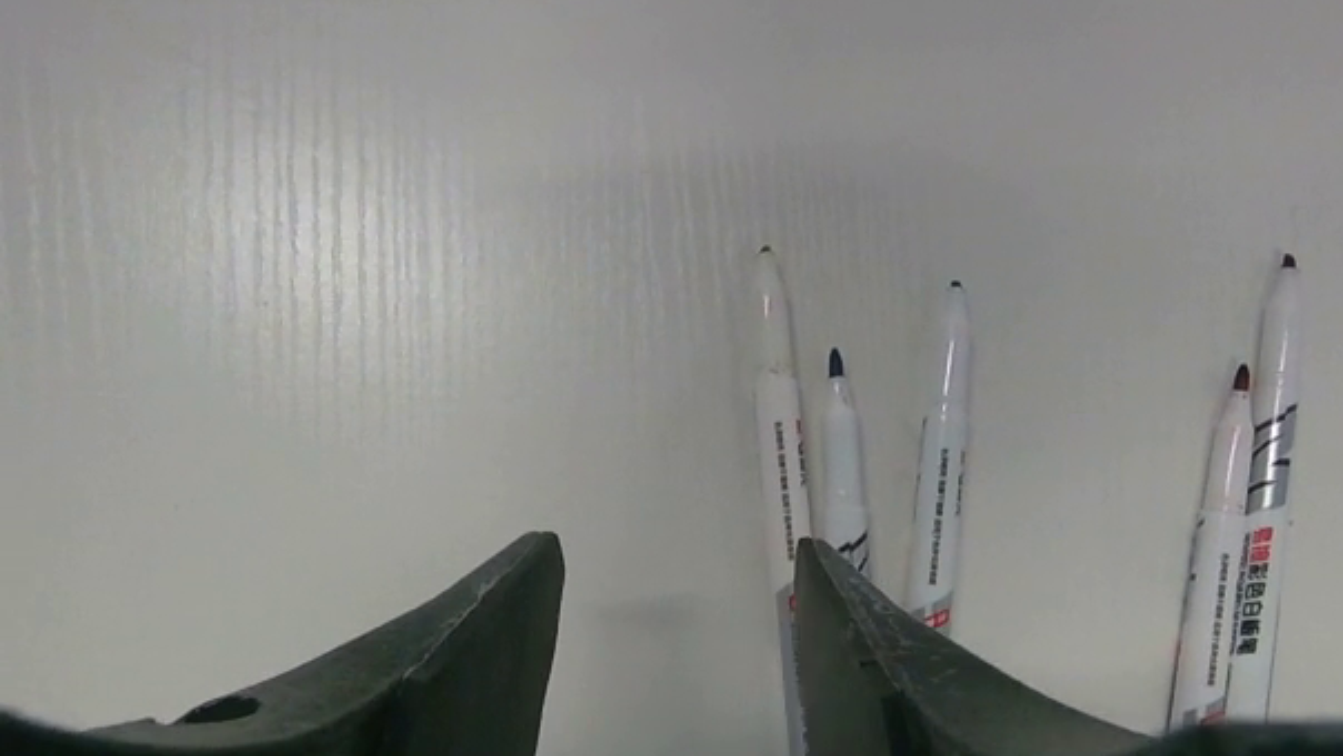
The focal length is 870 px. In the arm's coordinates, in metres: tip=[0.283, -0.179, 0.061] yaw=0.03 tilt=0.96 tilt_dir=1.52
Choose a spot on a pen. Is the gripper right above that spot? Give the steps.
Pen: at (1208, 617)
Spot straight below the gripper: (694, 555)
Offset right in the image ≈ 0.119 m
Offset up in the image ≈ -0.015 m
Image right, in the arm's axes = (cos(yaw), sin(yaw)) = (cos(0.03), sin(0.03)) = (1.000, 0.030)
Image up, in the arm's axes = (-sin(yaw), cos(yaw)) = (-0.030, 1.000)
Move = offset right × image right + offset up × image up = 0.119 × (1.000, 0.030) + (-0.015) × (-0.030, 1.000) = (0.119, -0.011) m
Goal = tip + move = (0.283, -0.179) + (0.119, -0.011) = (0.402, -0.190) m
Distance to move = √(0.119² + (-0.011)²) = 0.120 m
Lined up (within 0.02 m)? 0.120 ≥ 0.02, so no
